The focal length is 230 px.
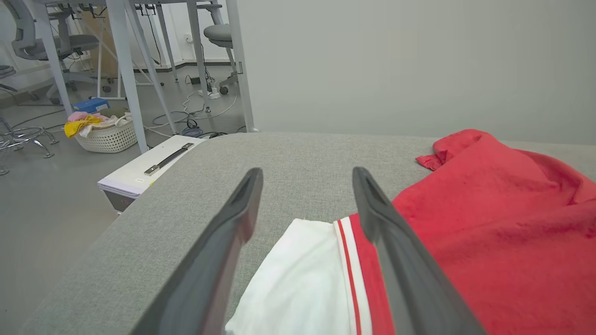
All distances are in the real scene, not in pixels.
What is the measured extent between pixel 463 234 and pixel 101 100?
1.712 m

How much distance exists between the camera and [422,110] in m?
0.639

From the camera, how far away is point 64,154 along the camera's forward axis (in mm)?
1174

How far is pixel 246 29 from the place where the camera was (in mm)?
602

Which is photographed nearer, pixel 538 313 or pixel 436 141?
pixel 538 313

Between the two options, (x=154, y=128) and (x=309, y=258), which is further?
(x=154, y=128)

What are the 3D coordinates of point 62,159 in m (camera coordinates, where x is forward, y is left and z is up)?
(1.133, 1.225, -0.001)

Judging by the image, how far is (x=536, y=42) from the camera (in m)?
0.504

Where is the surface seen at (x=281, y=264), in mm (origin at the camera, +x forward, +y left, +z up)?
(221, 16, -104)

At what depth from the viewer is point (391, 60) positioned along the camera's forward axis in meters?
0.583

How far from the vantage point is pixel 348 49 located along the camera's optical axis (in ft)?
1.923

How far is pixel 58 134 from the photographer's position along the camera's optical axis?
137.2 centimetres

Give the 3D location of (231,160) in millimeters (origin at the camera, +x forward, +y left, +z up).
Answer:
(388, 113, -2)

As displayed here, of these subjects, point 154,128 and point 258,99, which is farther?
point 154,128

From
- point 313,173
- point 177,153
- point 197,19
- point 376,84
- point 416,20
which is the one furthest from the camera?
point 197,19

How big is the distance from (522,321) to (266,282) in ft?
0.691

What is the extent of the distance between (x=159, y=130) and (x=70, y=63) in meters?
1.646

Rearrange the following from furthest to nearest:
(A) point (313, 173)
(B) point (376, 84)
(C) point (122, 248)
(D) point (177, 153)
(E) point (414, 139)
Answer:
(D) point (177, 153)
(B) point (376, 84)
(E) point (414, 139)
(A) point (313, 173)
(C) point (122, 248)

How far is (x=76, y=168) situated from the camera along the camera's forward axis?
3.479 ft

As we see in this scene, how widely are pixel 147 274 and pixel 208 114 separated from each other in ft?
4.887

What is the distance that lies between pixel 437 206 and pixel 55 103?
2842 millimetres

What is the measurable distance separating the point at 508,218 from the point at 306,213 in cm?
21.5

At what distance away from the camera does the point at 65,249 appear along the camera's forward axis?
2.227 feet
